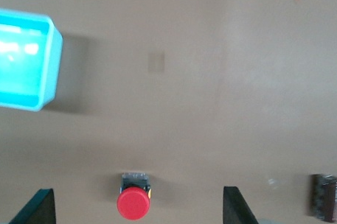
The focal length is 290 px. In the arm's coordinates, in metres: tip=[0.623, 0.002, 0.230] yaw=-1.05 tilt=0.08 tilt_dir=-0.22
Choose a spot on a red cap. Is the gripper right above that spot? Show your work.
Red cap: at (132, 202)
Spot straight below the gripper: (142, 125)
Error right in the picture ≈ -0.014 m
Error up in the picture ≈ -0.080 m
Picture right, in the arm's axes = (cos(yaw), sin(yaw)) = (cos(-1.05), sin(-1.05)) = (0.498, -0.867)
Picture up, in the arm's axes = (-sin(yaw), cos(yaw)) = (0.867, 0.498)
Move = error right * picture right + error up * picture up = -0.014 * (0.498, -0.867) + (-0.080) * (0.867, 0.498) = (-0.076, -0.028) m
Target = tip + move = (0.623, 0.002) + (-0.076, -0.028) = (0.547, -0.026) m
Length of the move = sqrt((-0.076)^2 + (-0.028)^2) = 0.081 m
Lined up (within 0.02 m)? 0.081 >= 0.02, so no
